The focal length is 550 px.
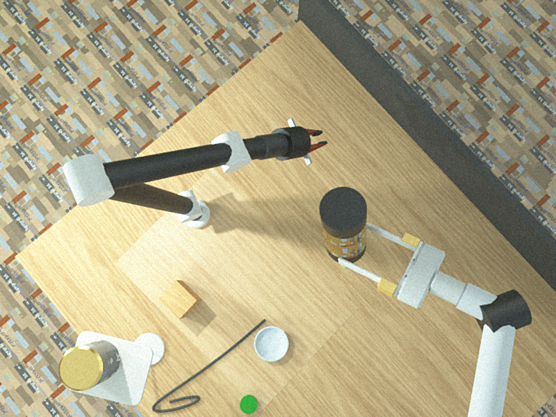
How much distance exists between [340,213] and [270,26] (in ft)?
5.116

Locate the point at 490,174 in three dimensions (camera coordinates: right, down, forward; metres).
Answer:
(0.473, -0.077, 1.226)

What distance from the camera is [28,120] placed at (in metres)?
2.184

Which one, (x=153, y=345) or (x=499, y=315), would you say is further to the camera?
(x=153, y=345)

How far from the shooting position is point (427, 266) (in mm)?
962

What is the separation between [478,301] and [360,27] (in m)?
1.594

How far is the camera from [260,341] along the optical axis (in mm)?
1333

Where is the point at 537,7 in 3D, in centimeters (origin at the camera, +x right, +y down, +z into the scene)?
(106.1, -82.0, 225.0)

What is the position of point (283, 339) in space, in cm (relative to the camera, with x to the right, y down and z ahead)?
(1.4, 31.7, 133.0)

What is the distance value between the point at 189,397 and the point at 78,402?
930mm

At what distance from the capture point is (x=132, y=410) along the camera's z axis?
79.90 inches

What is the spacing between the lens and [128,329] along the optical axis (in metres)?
1.344

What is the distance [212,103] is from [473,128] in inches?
47.64

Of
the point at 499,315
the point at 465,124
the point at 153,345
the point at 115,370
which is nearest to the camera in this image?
the point at 499,315

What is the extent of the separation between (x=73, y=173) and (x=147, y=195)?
20.2cm

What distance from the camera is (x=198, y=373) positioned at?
4.337ft

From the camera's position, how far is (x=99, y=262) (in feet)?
4.484

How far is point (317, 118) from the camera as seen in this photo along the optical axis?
1.418 m

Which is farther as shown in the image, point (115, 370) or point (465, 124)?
point (465, 124)

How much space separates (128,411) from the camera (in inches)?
79.87

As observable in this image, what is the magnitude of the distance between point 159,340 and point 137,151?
40.61 inches

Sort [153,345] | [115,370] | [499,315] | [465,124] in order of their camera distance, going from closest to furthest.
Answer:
1. [499,315]
2. [115,370]
3. [153,345]
4. [465,124]
